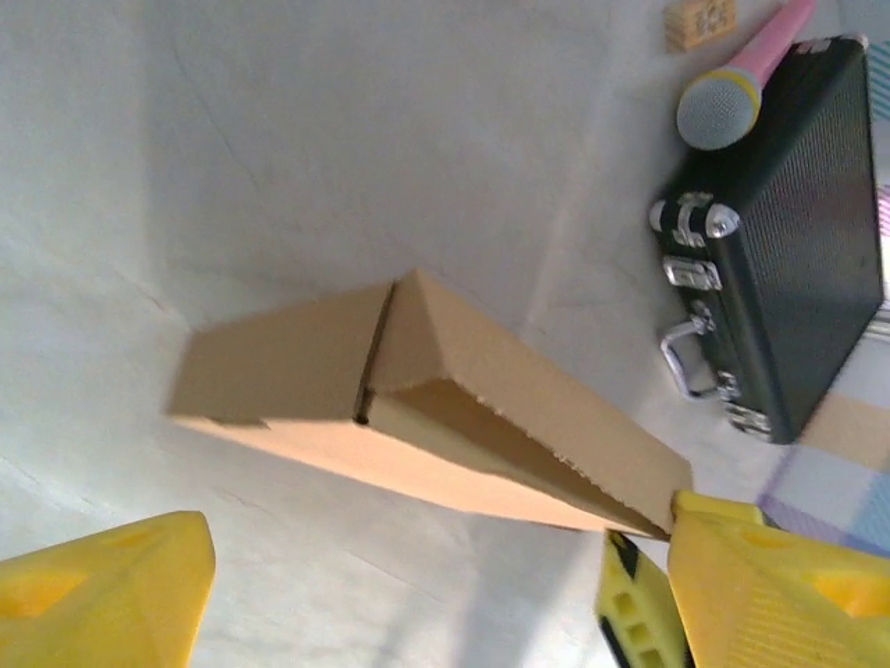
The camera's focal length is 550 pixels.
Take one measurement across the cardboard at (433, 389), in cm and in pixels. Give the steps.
True size ≈ 21.3 cm
Edge pixels: (227, 325), (689, 469)
Apparent size = sqrt((689 - 227)^2 + (469 - 325)^2) = 484 px
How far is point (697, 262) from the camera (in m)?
0.389
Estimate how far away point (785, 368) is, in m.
0.457
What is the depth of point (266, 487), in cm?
28.3
